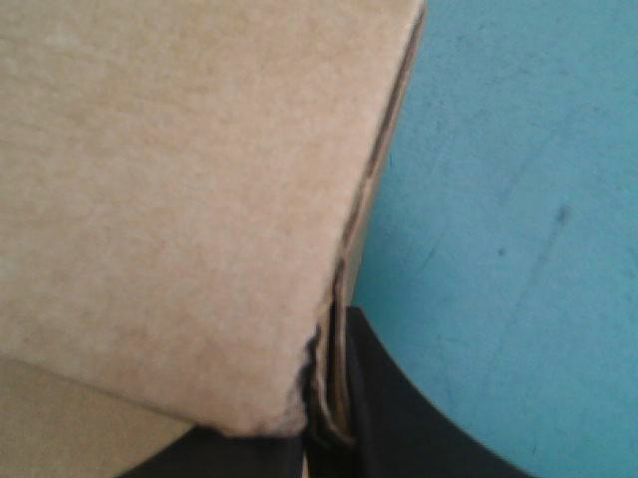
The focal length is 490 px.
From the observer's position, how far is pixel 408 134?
0.274 metres

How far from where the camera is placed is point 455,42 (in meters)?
0.273

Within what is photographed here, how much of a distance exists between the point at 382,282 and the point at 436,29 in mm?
143

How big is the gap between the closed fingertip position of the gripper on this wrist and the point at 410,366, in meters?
0.164

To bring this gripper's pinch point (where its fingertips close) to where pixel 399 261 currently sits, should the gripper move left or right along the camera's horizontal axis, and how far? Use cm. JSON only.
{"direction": "right", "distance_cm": 4.4}

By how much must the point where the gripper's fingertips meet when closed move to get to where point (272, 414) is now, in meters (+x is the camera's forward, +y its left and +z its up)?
(-0.050, 0.008, 0.003)

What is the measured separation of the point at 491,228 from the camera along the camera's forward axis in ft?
0.883

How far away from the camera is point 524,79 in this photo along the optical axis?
0.270m

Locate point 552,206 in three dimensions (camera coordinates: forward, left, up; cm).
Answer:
(26.7, -12.6, 0.5)

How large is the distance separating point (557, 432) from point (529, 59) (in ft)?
0.661

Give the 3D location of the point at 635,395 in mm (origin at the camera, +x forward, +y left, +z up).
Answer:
(262, -168, -95)

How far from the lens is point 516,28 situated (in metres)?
0.271

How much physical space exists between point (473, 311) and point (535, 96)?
122 mm

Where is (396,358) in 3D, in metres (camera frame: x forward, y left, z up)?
(0.272, -0.043, -0.078)

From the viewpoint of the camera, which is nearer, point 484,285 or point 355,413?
point 355,413

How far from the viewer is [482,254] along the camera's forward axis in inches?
10.60

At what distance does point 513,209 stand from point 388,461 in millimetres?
230

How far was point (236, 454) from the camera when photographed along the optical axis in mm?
64

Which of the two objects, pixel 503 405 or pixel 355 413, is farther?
pixel 503 405

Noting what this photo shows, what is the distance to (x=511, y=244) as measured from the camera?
268 mm

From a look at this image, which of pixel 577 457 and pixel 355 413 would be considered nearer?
pixel 355 413

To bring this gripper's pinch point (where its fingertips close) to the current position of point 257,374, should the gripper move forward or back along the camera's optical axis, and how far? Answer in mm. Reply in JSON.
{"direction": "back", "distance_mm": 47}

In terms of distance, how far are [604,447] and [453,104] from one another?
20.1 cm

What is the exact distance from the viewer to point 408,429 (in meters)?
0.071

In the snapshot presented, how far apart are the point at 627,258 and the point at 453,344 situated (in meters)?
0.102
